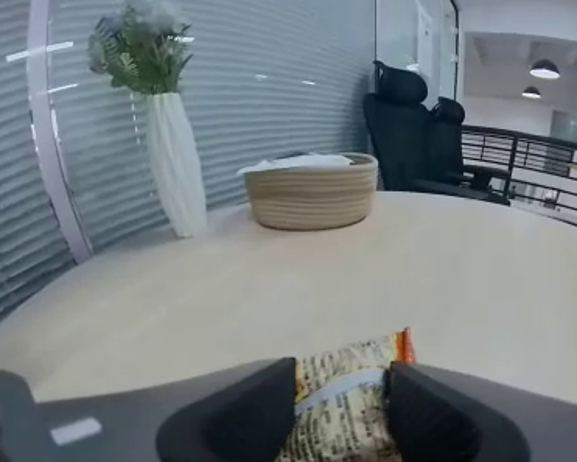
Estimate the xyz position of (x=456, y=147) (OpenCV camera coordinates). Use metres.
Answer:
(1.144, -0.622, 1.334)

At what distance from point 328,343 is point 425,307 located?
0.09 m

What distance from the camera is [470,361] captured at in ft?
0.36

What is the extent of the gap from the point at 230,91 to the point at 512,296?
2.141 feet

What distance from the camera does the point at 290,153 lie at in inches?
27.97

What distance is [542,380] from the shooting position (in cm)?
7.6

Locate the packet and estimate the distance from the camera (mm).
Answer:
(341,417), 78 mm

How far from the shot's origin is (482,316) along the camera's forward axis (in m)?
0.14

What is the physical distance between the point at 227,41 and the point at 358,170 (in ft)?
1.57

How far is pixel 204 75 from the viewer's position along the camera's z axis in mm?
482

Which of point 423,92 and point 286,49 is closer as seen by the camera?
point 286,49

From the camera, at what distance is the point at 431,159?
3.377ft

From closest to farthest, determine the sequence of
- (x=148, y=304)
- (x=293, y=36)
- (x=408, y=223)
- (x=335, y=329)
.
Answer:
1. (x=335, y=329)
2. (x=148, y=304)
3. (x=408, y=223)
4. (x=293, y=36)

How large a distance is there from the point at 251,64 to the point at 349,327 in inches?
25.19

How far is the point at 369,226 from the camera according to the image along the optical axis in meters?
0.33

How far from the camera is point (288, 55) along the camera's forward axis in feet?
1.98

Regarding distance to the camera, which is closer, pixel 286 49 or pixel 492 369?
pixel 492 369

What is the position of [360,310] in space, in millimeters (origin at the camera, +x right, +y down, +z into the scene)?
(57, 65, 178)
